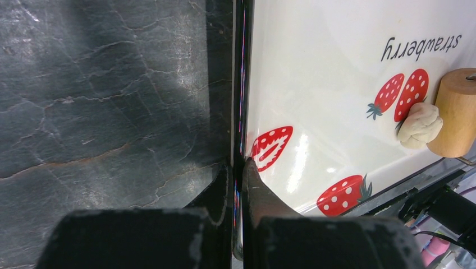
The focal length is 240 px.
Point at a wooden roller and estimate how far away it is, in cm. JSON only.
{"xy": [452, 144], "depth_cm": 24.7}
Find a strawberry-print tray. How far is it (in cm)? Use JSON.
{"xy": [352, 59], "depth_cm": 15.8}
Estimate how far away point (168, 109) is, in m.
0.12
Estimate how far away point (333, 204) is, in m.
0.25
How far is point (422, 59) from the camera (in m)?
0.20
